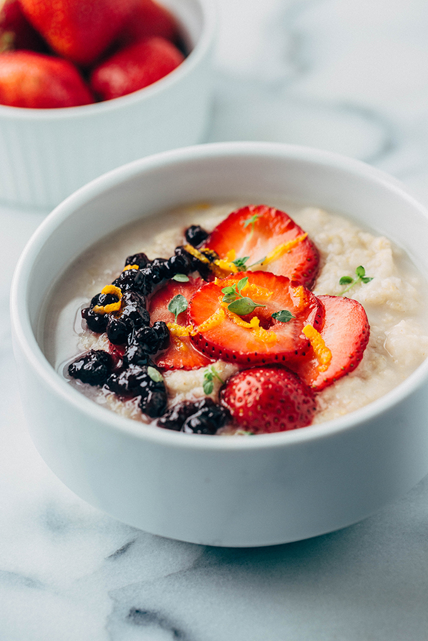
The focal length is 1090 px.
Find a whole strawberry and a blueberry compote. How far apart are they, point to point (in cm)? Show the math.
Whole strawberry: at (135, 68), depth ≈ 42.1 cm
Blueberry compote: at (143, 341), depth ≈ 30.4 cm
Offset in the image plane ≈ 10.4 cm
Depth offset = 42.1 - 30.4 = 11.7 cm
Total distance = sqrt(offset in the image plane^2 + depth offset^2) = sqrt(10.4^2 + 11.7^2) = 15.7 cm
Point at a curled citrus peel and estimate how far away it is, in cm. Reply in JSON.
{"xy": [318, 347], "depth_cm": 30.5}
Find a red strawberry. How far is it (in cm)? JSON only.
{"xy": [269, 329], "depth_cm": 31.3}
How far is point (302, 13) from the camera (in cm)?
51.6
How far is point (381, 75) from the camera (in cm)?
48.2
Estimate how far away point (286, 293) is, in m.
0.322
